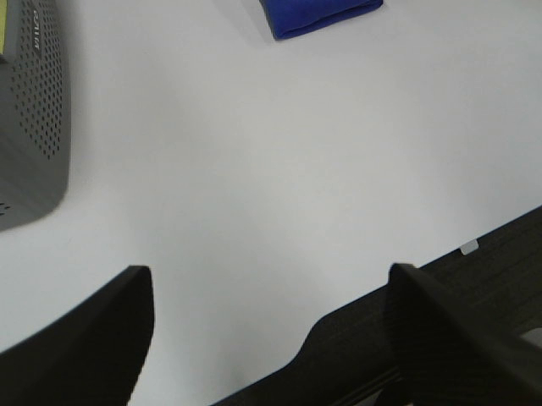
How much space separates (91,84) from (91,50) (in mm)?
51

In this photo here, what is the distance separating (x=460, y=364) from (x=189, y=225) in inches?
15.37

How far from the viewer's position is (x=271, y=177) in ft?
1.578

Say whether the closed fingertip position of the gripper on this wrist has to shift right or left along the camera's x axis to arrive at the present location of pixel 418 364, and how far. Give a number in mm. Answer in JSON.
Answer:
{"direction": "right", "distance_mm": 36}

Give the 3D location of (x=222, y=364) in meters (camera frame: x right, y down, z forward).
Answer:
(-0.045, 0.172, 0.402)

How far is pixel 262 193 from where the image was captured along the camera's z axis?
0.472 m

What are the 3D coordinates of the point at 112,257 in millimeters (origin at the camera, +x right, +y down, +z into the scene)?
(-162, 75, 433)

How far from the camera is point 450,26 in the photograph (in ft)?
1.927

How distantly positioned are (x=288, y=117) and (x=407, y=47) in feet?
0.656

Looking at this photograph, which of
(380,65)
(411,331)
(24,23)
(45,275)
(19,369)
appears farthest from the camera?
(380,65)

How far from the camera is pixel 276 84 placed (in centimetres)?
52.9

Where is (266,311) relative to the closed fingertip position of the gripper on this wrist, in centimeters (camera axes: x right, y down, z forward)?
(-0.3, 9.7, 30.3)

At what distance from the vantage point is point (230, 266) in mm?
438

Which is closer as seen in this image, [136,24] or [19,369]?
[19,369]

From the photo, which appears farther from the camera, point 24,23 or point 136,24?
point 136,24

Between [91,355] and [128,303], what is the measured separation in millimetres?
19

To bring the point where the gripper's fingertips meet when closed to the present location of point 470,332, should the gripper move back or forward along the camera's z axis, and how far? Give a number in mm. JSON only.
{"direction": "back", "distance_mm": 39}

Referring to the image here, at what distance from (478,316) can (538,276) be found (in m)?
1.272

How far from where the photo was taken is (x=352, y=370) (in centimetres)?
102.7

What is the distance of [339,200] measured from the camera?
0.477 meters

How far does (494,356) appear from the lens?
0.241 ft

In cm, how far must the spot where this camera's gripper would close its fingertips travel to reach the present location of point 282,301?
32.1

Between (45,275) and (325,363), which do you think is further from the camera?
(325,363)

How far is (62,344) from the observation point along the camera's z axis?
77 mm

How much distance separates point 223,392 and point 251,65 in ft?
1.234

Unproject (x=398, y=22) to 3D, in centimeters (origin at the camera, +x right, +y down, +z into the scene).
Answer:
(17.9, -22.5, 58.3)

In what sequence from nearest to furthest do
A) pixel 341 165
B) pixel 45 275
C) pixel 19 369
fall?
1. pixel 19 369
2. pixel 45 275
3. pixel 341 165
